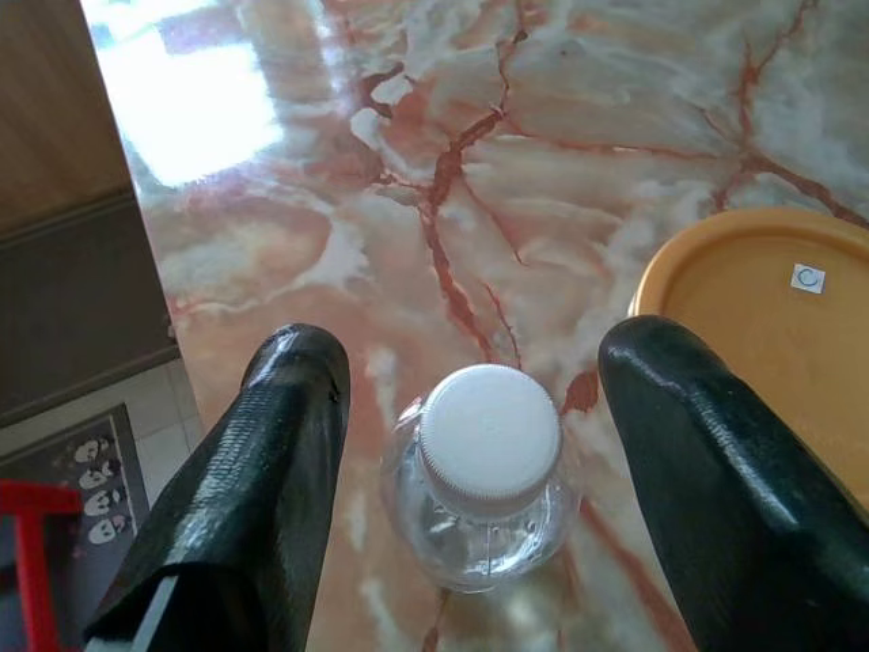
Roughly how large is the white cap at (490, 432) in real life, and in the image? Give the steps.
True span ≈ 3.0 cm
Edges: (490, 364), (490, 514)
Apparent span = 514 - 364 = 150 px
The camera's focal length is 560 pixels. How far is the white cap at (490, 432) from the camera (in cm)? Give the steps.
Distance = focal length · true span / apparent span = 560 · 3.0 / 150 = 11.2 cm
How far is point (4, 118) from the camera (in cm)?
106.5
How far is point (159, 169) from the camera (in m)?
0.34
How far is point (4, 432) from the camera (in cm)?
105.2
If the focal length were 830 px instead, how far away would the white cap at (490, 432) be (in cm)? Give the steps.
Distance = focal length · true span / apparent span = 830 · 3.0 / 150 = 16.6 cm
